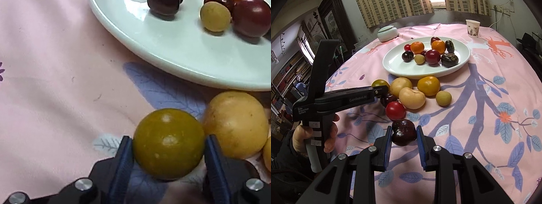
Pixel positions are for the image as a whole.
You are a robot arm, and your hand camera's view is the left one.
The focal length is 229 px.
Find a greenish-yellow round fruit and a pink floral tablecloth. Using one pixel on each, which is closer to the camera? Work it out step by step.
Greenish-yellow round fruit: at (169, 144), depth ≈ 10.7 cm
Pink floral tablecloth: at (20, 40), depth ≈ 17.0 cm
Depths: 10.7 < 17.0
Answer: greenish-yellow round fruit
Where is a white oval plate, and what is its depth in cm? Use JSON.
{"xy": [168, 48], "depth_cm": 18.7}
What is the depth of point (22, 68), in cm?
15.4
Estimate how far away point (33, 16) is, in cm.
19.1
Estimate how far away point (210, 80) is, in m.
0.140
